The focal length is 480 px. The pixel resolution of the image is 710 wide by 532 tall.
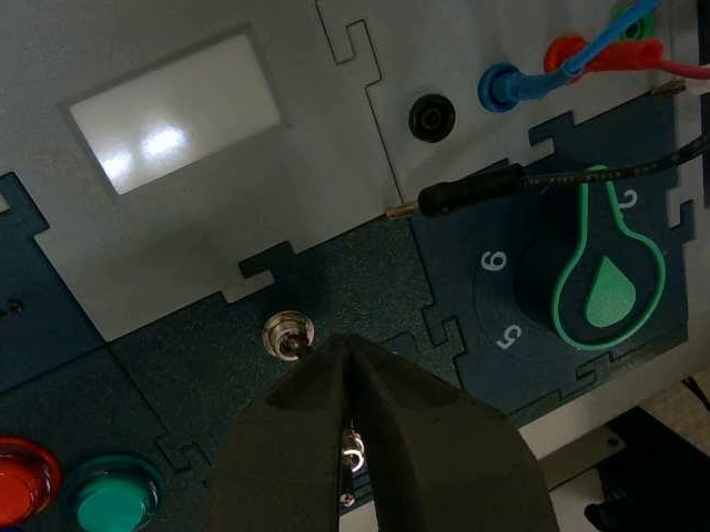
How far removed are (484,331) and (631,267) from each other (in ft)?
0.167

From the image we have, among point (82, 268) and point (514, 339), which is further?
point (514, 339)

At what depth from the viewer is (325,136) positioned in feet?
0.450

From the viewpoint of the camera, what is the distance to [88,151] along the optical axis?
0.119 meters

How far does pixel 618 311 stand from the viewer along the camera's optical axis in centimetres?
16.4

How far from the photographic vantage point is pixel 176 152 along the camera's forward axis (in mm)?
127

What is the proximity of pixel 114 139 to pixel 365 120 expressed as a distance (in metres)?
0.068

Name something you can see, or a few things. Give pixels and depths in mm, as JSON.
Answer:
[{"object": "black plug", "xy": [474, 187], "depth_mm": 124}, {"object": "top switch", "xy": [288, 333], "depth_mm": 151}]

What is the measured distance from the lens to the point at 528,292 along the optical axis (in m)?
0.168

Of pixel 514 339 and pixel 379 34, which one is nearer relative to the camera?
pixel 379 34

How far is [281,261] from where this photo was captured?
0.477ft

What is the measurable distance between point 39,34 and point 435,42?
0.102 m

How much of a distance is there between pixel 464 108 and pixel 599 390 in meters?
0.267

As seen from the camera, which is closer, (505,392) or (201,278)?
(201,278)

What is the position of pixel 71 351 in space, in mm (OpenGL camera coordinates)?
(-84, -25, -135)

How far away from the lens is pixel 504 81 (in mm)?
140

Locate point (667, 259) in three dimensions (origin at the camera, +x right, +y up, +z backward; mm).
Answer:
(118, 2, -192)

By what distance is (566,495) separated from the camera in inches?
18.66
